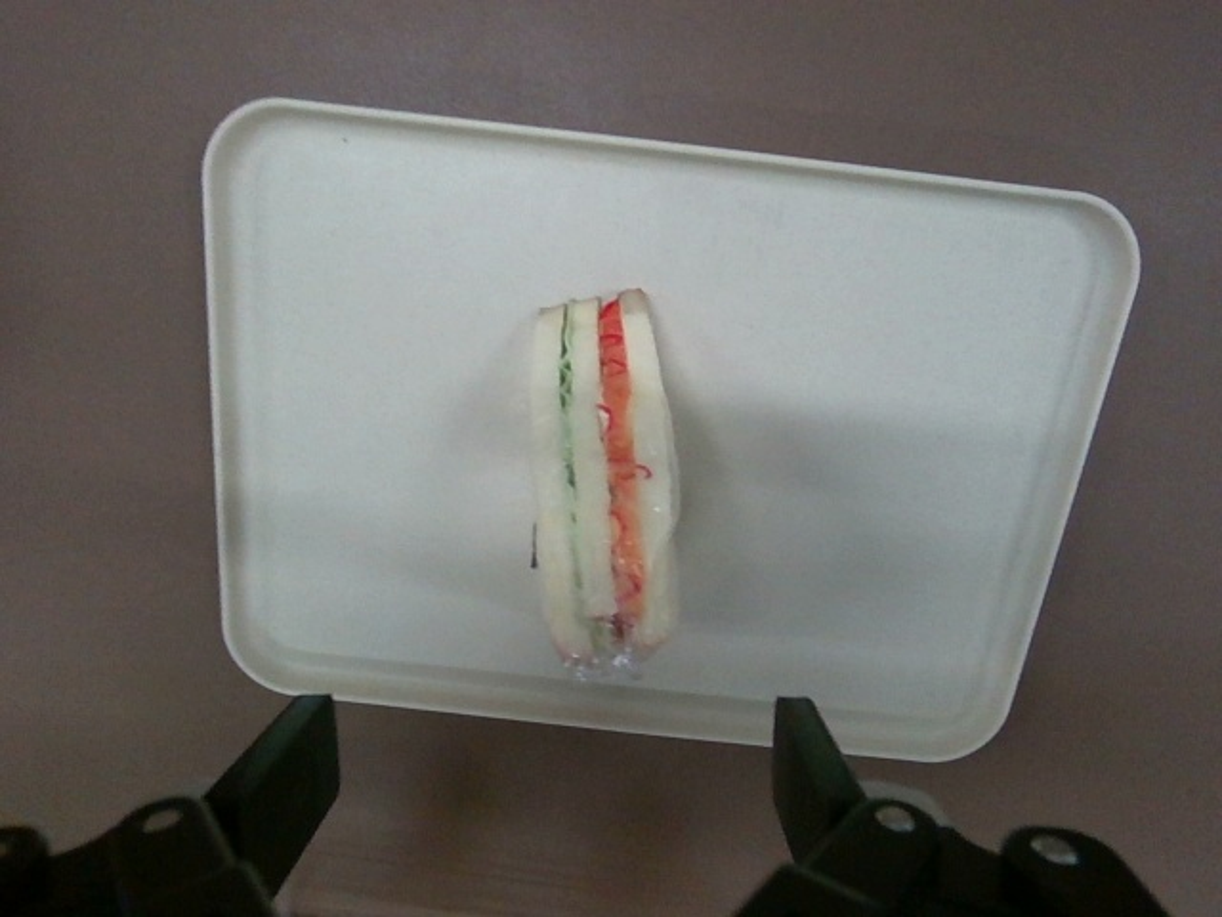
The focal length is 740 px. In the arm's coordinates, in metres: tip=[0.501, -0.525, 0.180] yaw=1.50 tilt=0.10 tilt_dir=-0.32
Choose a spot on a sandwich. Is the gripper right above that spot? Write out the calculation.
Sandwich: at (606, 484)
Going straight down, the gripper lands at: (586, 540)
Gap right in the image ≈ 0.007 m
Gap up in the image ≈ 0.019 m
Image right, in the arm's axes = (cos(yaw), sin(yaw)) = (cos(1.50), sin(1.50)) = (0.071, 0.997)
Image up, in the arm's axes = (-sin(yaw), cos(yaw)) = (-0.997, 0.071)
Move = gap right × image right + gap up × image up = 0.007 × (0.071, 0.997) + 0.019 × (-0.997, 0.071) = (-0.018, 0.008) m
New position = tip + move = (0.501, -0.525) + (-0.018, 0.008) = (0.483, -0.517) m
Distance to move = √((-0.018)² + 0.008²) = 0.01970 m
Lined up (within 0.02 m)? 0.01970 < 0.02, so yes
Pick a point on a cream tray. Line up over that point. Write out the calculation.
Cream tray: at (898, 383)
Going straight down, the gripper lands at: (586, 540)
Gap right in the image ≈ 0.132 m
Gap up in the image ≈ 0.044 m
Image right, in the arm's axes = (cos(yaw), sin(yaw)) = (cos(1.50), sin(1.50)) = (0.071, 0.997)
Image up, in the arm's axes = (-sin(yaw), cos(yaw)) = (-0.997, 0.071)
Move = gap right × image right + gap up × image up = 0.132 × (0.071, 0.997) + 0.044 × (-0.997, 0.071) = (-0.034, 0.135) m
New position = tip + move = (0.501, -0.525) + (-0.034, 0.135) = (0.467, -0.390) m
Distance to move = √((-0.034)² + 0.135²) = 0.139 m
Lined up already (within 0.02 m)? 0.139 ≥ 0.02, so no
